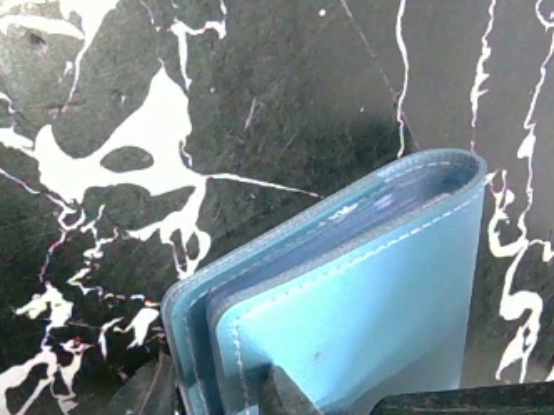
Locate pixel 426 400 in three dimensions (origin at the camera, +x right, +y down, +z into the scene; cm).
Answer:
(3.3, 4.3, 15.9)

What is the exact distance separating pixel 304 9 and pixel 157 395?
0.235ft

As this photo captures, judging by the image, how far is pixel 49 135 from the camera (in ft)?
0.351

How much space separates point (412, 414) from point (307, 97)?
74 millimetres

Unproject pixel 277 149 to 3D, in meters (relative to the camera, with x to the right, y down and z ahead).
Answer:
(0.000, -0.011, 0.140)

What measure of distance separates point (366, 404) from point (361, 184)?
5.2 cm

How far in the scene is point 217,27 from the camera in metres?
0.119

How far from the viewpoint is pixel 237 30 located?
0.122 m

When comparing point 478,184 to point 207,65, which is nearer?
point 207,65

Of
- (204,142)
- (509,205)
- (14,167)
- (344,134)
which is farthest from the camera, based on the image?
(509,205)

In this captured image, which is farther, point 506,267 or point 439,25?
point 506,267

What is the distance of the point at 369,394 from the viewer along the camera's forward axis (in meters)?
0.167

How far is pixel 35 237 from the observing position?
113mm

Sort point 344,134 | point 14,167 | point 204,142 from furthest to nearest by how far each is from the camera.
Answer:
point 344,134
point 204,142
point 14,167

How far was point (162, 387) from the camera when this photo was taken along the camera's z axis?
128 mm

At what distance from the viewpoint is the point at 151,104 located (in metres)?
0.117

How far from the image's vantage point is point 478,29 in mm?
166

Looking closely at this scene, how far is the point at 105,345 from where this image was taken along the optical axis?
13.3 centimetres

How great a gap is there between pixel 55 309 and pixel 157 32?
4.9 centimetres

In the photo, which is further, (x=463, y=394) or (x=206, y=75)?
(x=463, y=394)

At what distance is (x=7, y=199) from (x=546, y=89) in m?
0.145

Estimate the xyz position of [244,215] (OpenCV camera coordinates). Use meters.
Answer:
(-0.007, 0.002, 0.143)

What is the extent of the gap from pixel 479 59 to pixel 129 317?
0.099m
